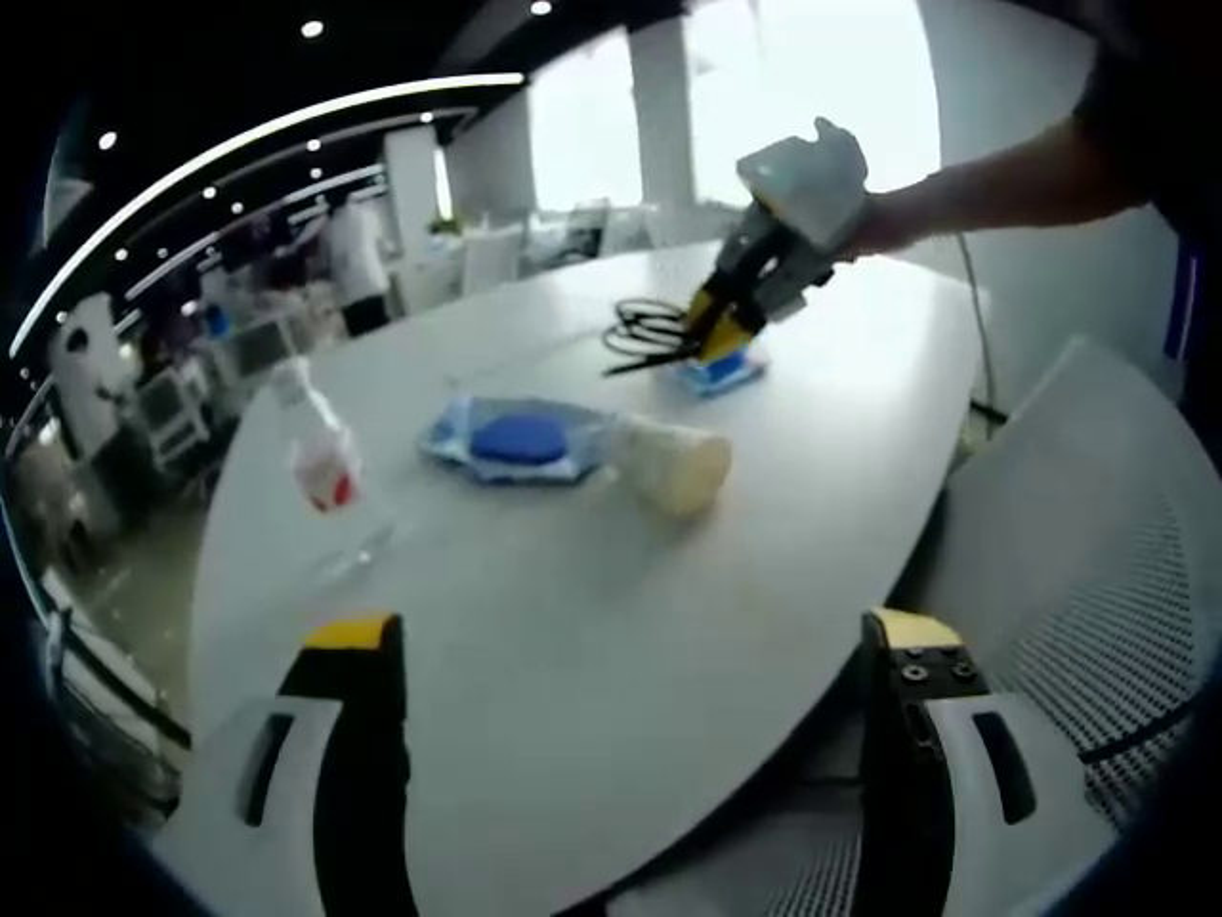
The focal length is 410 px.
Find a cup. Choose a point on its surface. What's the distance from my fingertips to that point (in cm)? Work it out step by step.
Where the fingertips would meet: at (621, 606), depth ~ 12.4 cm
Cup: at (673, 463), depth ~ 28.0 cm
Ahead = object depth - fingertip depth = 28.0 - 12.4 = 15.6 cm
Right of the fingertips ~ 3.3 cm
Down from the fingertips ~ -4.1 cm
Total distance = sqrt(ahead**2 + right**2 + down**2) = sqrt(15.6**2 + 3.3**2 + (-4.1)**2) = 16.5 cm
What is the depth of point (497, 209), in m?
4.418
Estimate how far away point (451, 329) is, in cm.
78.1
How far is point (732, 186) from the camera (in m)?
2.313
